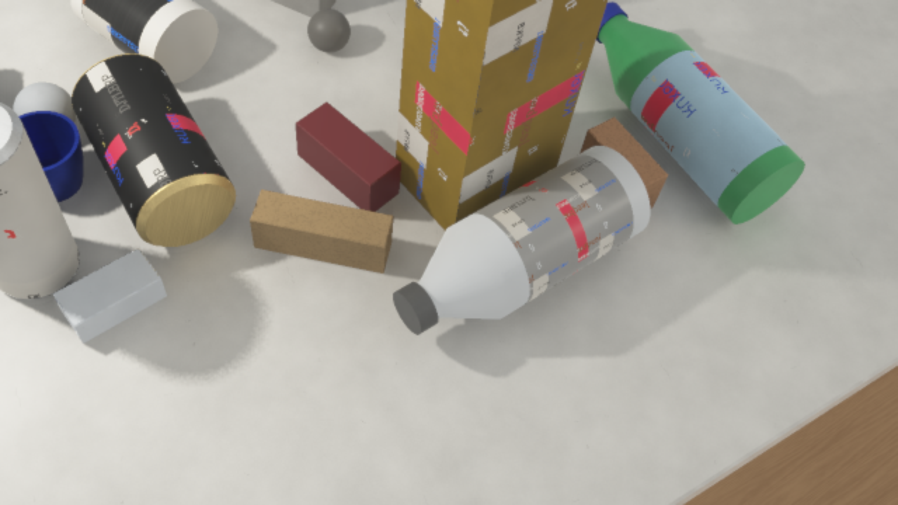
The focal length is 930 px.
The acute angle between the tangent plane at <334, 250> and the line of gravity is 0°.
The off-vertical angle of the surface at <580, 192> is 84°.
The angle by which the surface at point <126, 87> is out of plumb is 90°.
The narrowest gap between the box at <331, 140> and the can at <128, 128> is 5.9 centimetres.
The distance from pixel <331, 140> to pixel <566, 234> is 17.3 centimetres.
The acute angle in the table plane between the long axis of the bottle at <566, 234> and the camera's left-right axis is 36°.
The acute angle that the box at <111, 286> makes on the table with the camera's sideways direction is 39°.
